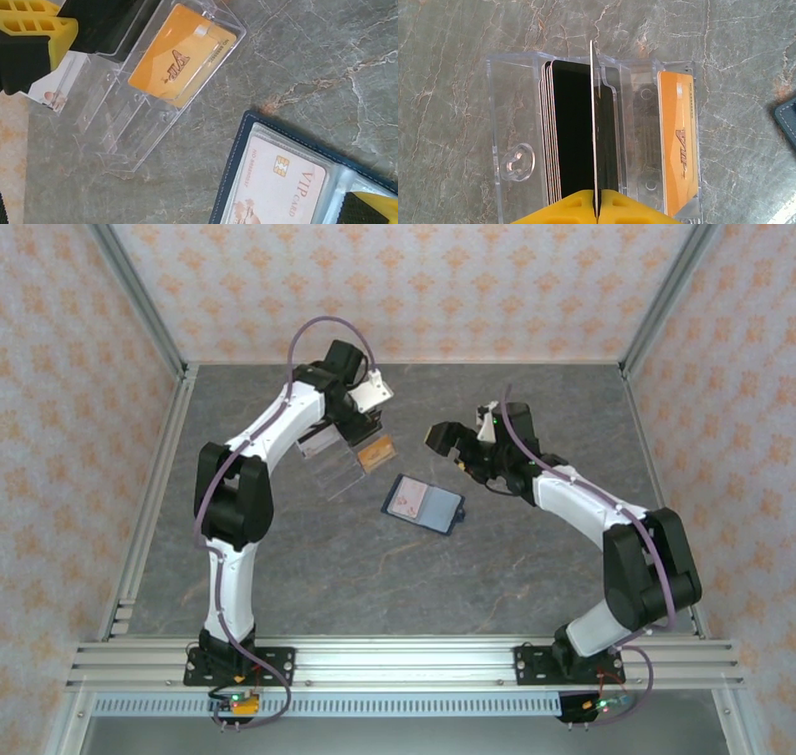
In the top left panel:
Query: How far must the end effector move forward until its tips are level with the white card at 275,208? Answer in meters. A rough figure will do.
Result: Approximately 0.09 meters.
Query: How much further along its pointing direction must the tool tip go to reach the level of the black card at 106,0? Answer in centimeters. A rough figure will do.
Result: About 19 centimeters.
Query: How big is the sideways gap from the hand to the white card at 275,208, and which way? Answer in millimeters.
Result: My estimate is 67 millimeters right.
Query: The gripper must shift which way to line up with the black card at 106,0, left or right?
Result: My answer: left.
